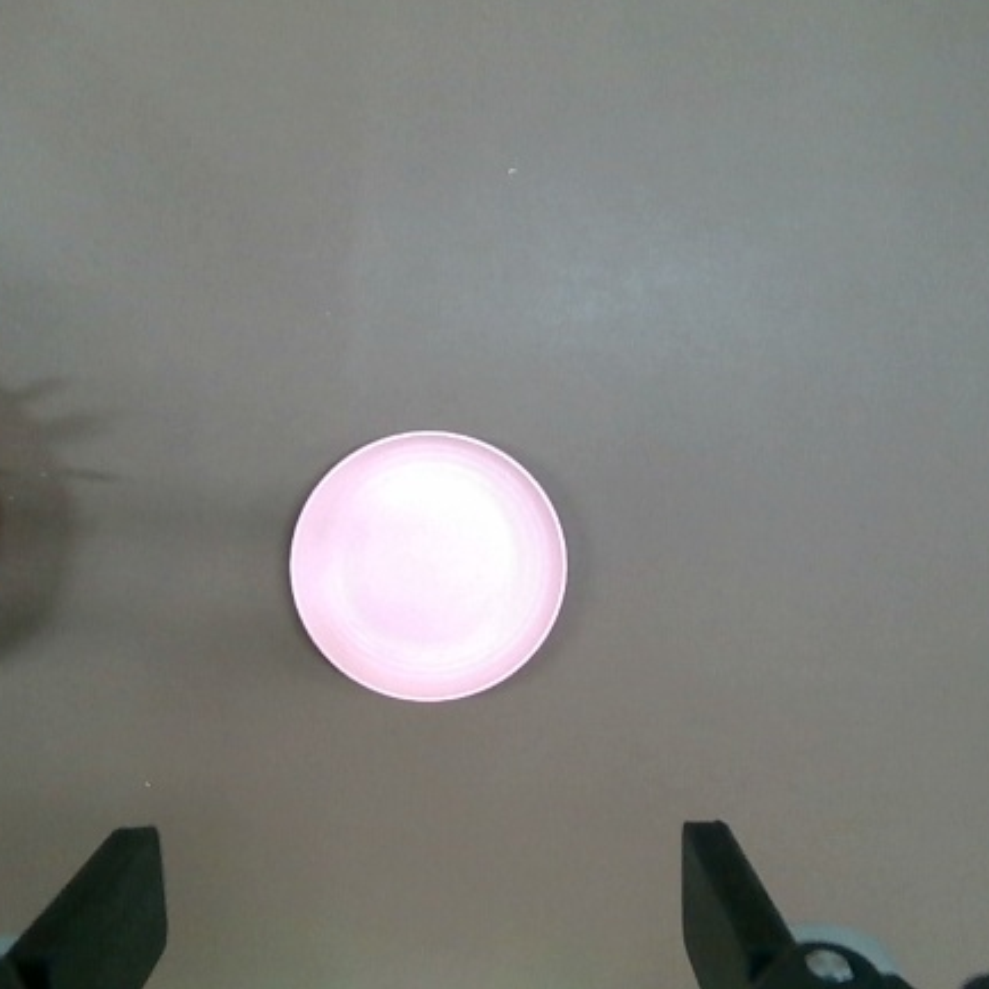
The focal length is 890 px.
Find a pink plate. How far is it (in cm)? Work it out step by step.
Location: (427, 561)
Edges: (292, 566), (566, 566)
Apparent size = 566 - 292 = 274 px
Real size ≈ 19.6 cm
Distance from the camera = focal length * real size / apparent size = 890 * 19.6 / 274 = 63.7 cm
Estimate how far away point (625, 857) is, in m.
0.694
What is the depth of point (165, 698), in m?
0.661
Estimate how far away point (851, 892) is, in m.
0.705
